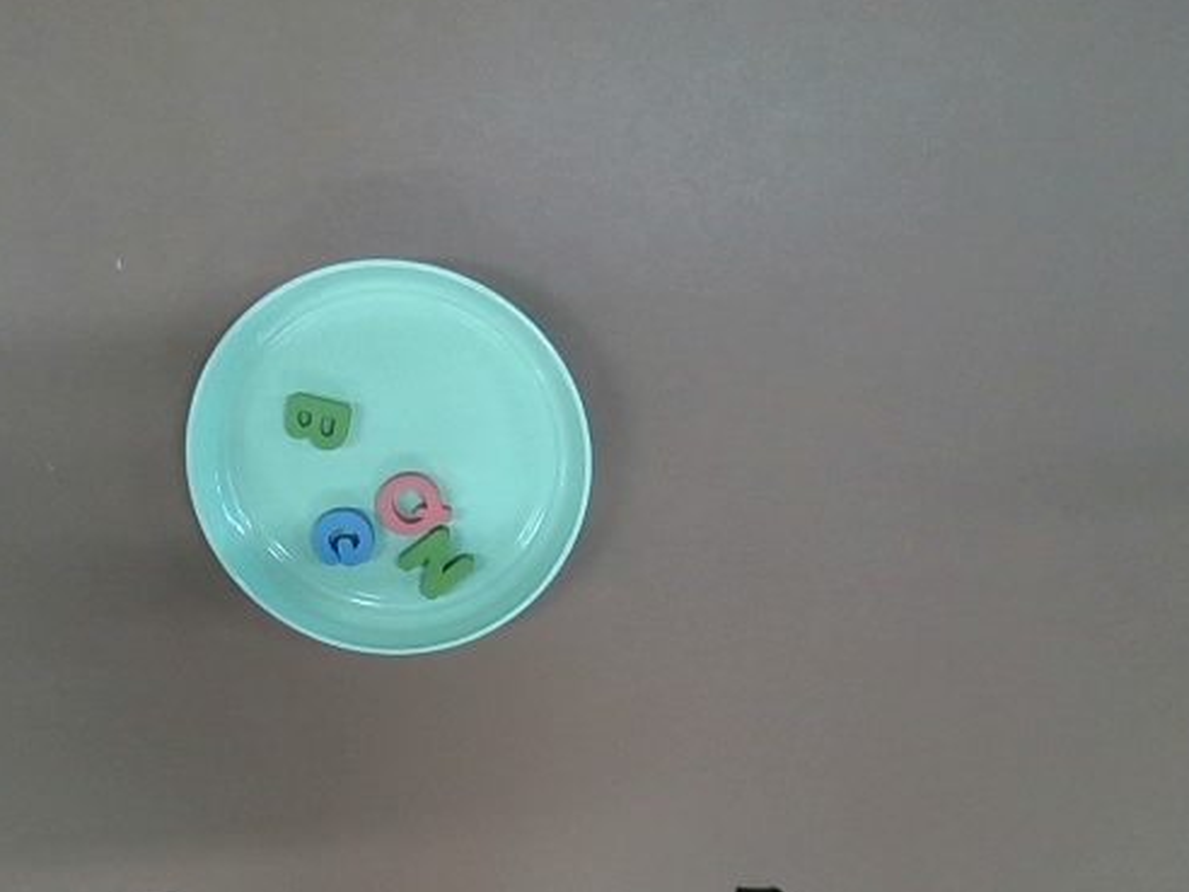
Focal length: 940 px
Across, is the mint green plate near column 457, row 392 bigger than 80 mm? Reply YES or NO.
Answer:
YES
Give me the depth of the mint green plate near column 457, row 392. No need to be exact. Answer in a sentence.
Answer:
Measured from the camera, the mint green plate near column 457, row 392 is 468 mm away.
